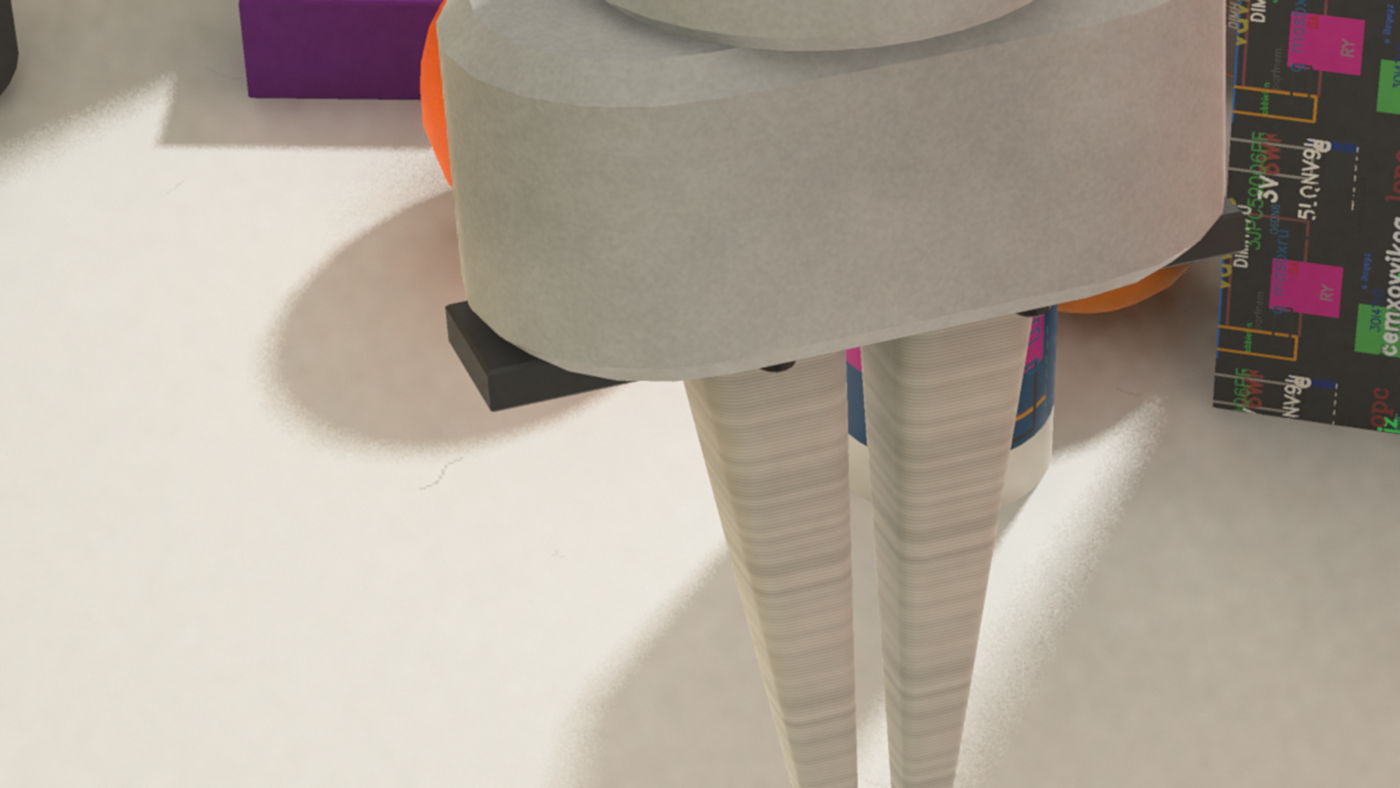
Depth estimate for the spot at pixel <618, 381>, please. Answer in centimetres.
52
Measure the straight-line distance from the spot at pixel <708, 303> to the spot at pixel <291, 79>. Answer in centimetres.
54
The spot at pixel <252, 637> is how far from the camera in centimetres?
88
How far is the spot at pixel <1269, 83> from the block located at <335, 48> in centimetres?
26
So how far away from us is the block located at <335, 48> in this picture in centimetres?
102
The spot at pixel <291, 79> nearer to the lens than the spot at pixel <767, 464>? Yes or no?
No.
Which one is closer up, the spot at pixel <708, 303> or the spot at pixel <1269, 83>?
spot at pixel <708, 303>
